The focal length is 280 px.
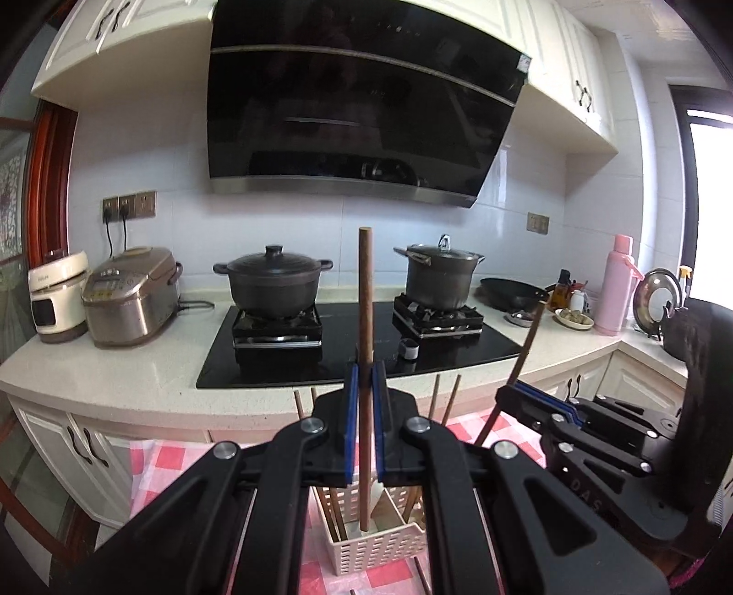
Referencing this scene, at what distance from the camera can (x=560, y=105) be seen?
643 millimetres

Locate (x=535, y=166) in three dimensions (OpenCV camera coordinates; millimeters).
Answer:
(838, -667, 1095)

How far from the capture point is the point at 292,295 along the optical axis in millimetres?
618

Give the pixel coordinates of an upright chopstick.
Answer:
(365, 321)

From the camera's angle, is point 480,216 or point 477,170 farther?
point 480,216

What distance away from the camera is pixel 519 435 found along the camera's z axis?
1.631 feet

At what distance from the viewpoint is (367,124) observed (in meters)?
0.67

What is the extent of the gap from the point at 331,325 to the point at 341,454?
709mm

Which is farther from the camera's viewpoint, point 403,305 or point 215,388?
point 403,305

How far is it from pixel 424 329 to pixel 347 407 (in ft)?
2.17

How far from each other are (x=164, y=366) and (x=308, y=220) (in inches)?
25.47

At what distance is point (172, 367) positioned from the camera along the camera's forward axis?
0.49m

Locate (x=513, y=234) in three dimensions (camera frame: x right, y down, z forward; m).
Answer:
(0.695, -0.315, 1.175)

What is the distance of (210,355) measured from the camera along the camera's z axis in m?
0.55

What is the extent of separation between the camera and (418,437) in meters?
0.07

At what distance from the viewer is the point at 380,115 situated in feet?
2.16

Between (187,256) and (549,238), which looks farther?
(549,238)

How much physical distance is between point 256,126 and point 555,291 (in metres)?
1.25
